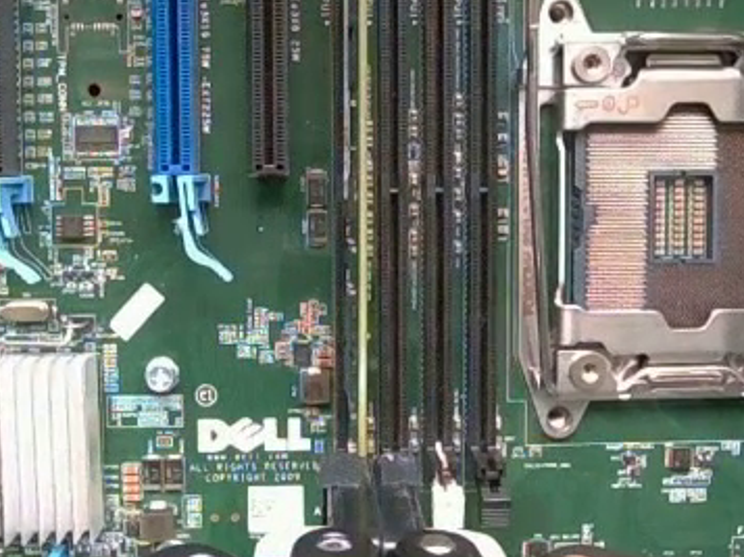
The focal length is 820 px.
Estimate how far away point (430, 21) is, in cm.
18.8
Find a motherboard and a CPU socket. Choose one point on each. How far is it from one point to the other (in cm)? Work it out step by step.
Motherboard: pixel (334, 82), depth ≈ 18.8 cm
CPU socket: pixel (682, 190), depth ≈ 19.0 cm
Offset across the image ≈ 8.5 cm
Depth offset = 19.0 - 18.8 = 0.2 cm
Straight-line distance = √(offset across the image² + depth offset²) = √(8.5² + 0.2²) = 8.5 cm
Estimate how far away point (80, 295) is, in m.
0.191
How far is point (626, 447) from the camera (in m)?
0.196
